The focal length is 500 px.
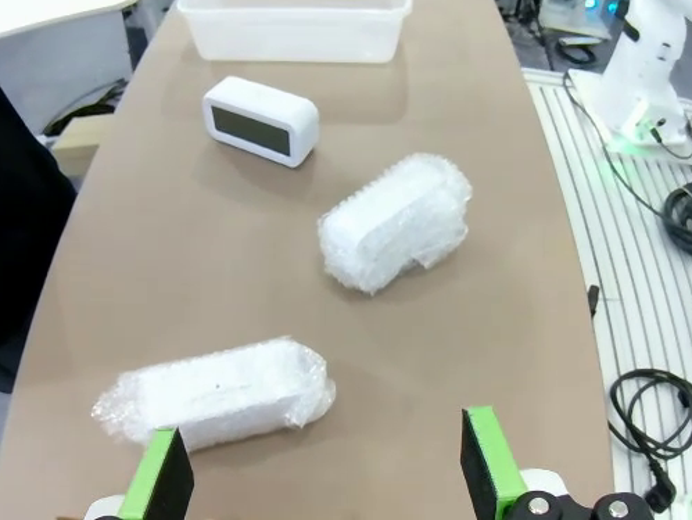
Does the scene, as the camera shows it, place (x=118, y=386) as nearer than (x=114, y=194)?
Yes

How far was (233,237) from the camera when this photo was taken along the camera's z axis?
0.535 m

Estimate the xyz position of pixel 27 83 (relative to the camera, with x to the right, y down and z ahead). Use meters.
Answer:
(-1.678, -0.972, 2.199)

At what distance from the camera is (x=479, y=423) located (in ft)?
0.422

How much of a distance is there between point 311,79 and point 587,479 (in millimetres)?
602

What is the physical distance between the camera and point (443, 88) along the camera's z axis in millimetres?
684

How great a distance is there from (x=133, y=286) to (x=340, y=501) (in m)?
0.302

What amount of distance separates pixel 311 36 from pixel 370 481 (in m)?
0.564

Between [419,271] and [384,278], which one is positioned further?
[419,271]

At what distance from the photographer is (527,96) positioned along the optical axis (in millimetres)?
684

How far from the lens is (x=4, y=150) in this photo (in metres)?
0.528

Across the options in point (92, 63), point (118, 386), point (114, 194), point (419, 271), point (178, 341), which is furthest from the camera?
point (92, 63)

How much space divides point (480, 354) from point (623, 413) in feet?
0.831

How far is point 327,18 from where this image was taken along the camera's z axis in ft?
2.040

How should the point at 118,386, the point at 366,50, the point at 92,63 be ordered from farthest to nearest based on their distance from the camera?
1. the point at 92,63
2. the point at 366,50
3. the point at 118,386

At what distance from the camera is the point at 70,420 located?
416mm

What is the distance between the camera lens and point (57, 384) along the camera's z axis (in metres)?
0.434

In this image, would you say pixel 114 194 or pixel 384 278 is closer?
pixel 384 278

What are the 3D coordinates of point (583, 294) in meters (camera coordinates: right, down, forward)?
(0.259, 0.035, 0.508)

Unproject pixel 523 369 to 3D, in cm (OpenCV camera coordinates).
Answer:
(17.3, 10.4, 46.0)

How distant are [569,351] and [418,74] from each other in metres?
0.443

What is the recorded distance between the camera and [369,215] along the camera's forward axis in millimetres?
449

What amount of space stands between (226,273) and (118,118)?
31.9cm
